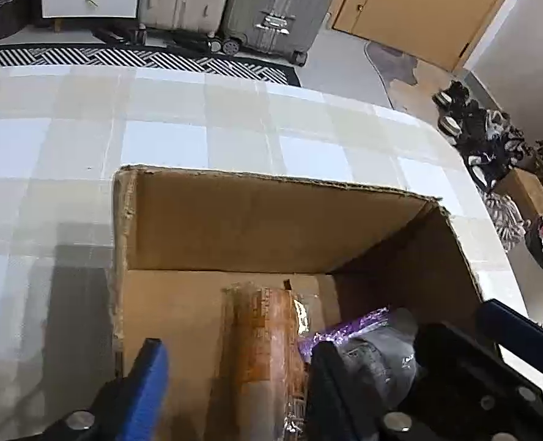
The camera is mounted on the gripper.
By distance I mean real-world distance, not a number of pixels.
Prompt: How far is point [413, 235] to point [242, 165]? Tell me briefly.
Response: Around 15.8 cm, point to point.

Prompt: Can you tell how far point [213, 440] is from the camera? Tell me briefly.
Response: Approximately 21.0 cm.

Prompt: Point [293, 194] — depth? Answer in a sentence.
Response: It's roughly 22.3 cm from the lens.

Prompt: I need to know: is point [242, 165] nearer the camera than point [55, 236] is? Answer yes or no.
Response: No

